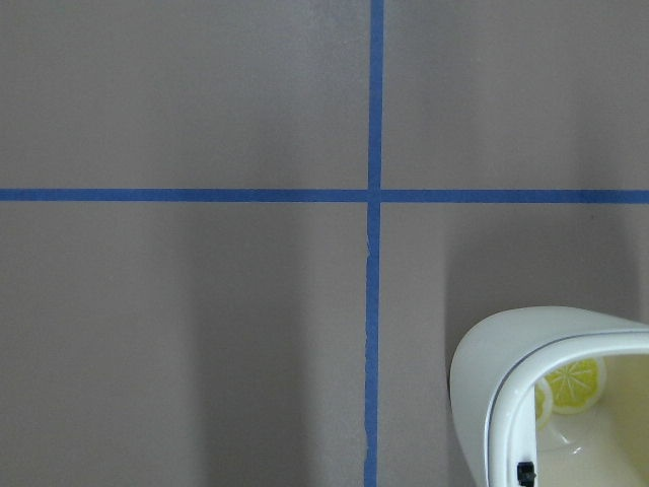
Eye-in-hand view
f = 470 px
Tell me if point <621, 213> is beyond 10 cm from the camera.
yes
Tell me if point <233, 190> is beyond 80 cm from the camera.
no
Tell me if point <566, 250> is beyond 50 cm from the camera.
no
